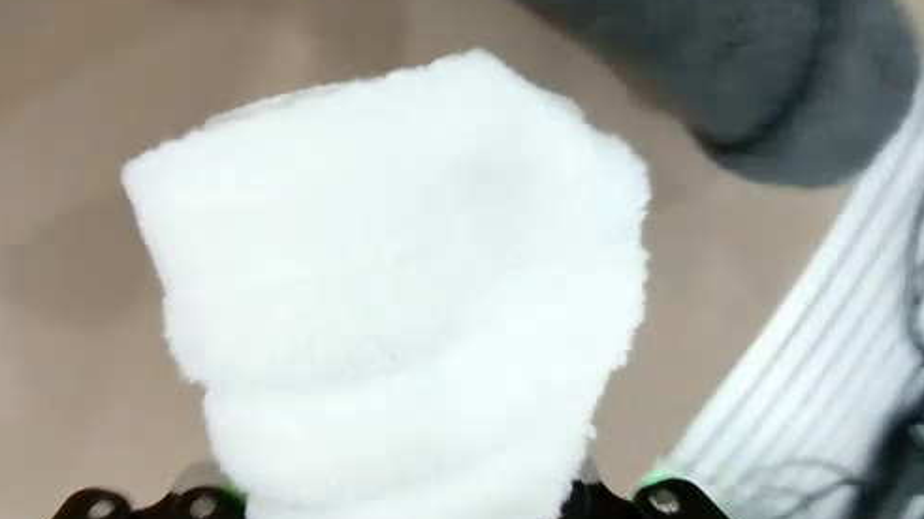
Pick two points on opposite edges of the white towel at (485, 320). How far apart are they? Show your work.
Real size ≈ 6.8 cm
Edge pixels: (206, 396), (644, 277)
Size in pixels = √((644 - 206)² + (396 - 277)²) = 454 px
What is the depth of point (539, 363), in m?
0.091
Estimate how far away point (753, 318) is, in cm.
24.4
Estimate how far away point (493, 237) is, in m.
0.087
